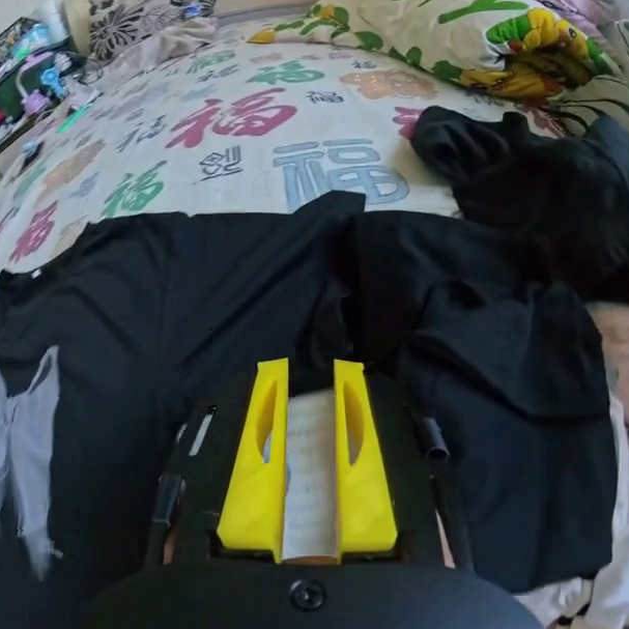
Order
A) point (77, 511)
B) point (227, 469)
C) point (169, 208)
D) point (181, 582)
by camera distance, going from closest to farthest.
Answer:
point (181, 582) → point (227, 469) → point (77, 511) → point (169, 208)

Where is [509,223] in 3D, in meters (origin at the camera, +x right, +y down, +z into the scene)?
(0.192, -0.100, 0.252)

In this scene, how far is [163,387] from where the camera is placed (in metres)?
0.212

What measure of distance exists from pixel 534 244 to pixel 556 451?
178mm

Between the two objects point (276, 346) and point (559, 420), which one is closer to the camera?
point (559, 420)

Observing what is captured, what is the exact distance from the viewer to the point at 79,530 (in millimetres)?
156

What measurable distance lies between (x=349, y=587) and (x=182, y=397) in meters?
0.205

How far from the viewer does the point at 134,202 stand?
1.073ft

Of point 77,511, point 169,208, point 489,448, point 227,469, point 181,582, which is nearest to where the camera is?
point 181,582

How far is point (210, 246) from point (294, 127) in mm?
234

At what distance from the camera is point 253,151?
349mm

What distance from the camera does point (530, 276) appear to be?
20.9cm

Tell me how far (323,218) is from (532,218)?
0.199m

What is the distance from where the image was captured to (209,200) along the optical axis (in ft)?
1.017

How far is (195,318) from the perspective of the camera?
0.234 meters

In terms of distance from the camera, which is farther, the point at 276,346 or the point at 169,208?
the point at 169,208

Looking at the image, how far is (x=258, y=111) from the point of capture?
1.339 feet

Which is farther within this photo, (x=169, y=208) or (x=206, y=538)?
(x=169, y=208)

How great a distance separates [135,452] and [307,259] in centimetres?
21.5

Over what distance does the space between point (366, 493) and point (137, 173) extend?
1.568 feet

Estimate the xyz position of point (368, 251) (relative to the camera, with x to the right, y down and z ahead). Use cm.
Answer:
(4.4, -5.3, 23.7)

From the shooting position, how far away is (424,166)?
331 mm

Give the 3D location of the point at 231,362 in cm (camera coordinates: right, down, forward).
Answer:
(-6.5, 3.5, 21.9)
